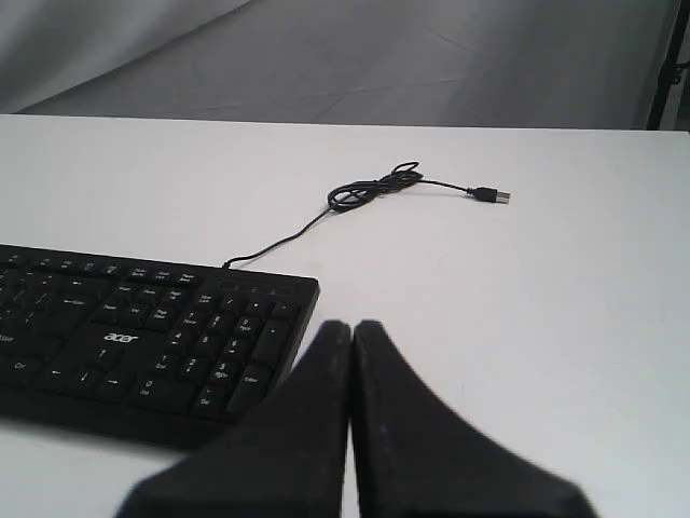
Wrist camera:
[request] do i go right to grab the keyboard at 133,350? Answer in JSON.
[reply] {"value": false}
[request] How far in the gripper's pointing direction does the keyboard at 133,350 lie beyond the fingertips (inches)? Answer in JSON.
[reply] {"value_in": 7.4}
